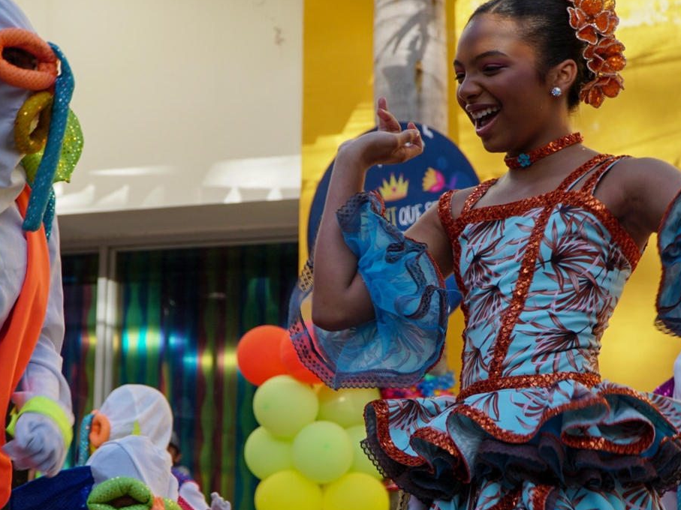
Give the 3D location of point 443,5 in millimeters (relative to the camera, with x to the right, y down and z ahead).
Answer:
(519, -1261, 6196)

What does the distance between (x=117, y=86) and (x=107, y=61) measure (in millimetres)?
177

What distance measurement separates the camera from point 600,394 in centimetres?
175

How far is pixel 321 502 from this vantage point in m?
5.13

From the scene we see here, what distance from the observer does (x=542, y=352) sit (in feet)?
6.06

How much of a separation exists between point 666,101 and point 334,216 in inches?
170

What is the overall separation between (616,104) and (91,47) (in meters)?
3.23

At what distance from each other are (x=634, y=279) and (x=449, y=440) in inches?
170

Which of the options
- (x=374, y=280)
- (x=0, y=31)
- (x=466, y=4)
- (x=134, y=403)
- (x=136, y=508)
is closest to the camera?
(x=374, y=280)

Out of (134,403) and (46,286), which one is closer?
(46,286)

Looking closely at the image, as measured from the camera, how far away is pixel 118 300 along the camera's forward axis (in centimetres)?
810

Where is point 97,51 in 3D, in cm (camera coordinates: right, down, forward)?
(-148, -125, 743)

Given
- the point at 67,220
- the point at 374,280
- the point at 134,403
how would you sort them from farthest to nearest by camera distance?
the point at 67,220, the point at 134,403, the point at 374,280

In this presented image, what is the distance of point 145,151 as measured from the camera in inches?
286

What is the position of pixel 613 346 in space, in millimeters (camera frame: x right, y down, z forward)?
(1321, 443, 5959)

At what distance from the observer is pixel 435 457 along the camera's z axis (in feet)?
5.93

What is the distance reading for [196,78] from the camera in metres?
7.21

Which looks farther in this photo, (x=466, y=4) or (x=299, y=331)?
(x=466, y=4)

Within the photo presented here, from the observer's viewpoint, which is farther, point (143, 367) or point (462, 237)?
point (143, 367)

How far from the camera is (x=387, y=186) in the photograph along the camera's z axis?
5294mm

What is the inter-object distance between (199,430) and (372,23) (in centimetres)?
274

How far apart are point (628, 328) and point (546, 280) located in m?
4.17

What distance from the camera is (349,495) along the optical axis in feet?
16.4
